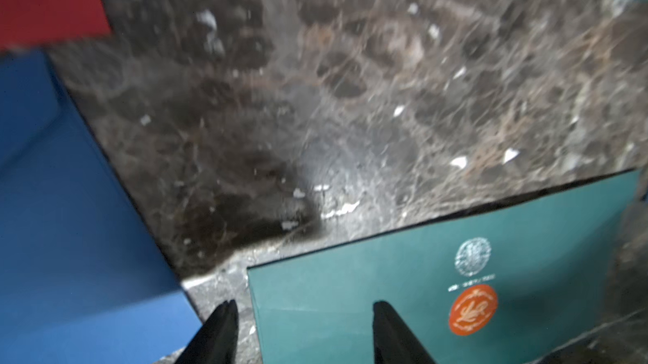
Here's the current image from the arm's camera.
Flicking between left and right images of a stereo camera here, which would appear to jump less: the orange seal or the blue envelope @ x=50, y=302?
the orange seal

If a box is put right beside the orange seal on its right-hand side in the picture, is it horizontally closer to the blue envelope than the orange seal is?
no

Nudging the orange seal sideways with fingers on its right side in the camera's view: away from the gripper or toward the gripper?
toward the gripper

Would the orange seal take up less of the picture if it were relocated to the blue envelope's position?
no

